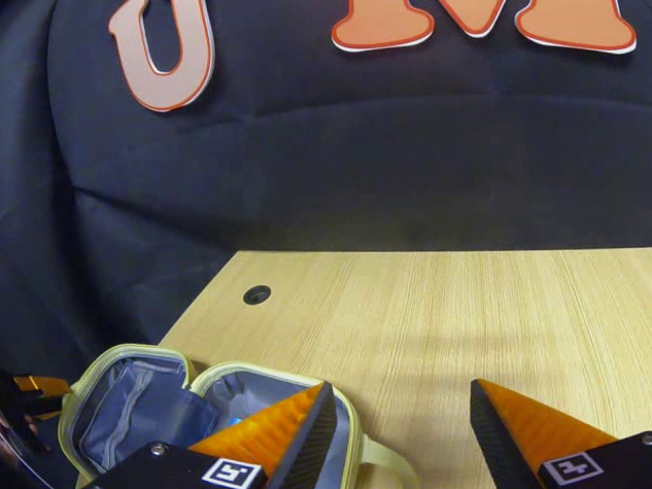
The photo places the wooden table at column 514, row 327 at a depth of 38.6cm.
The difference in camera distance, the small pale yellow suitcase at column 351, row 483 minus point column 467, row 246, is -29.1cm.
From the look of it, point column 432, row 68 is 32.0cm from the camera.
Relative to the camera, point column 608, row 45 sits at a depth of 20.1cm.
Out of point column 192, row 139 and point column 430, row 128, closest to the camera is point column 430, row 128.
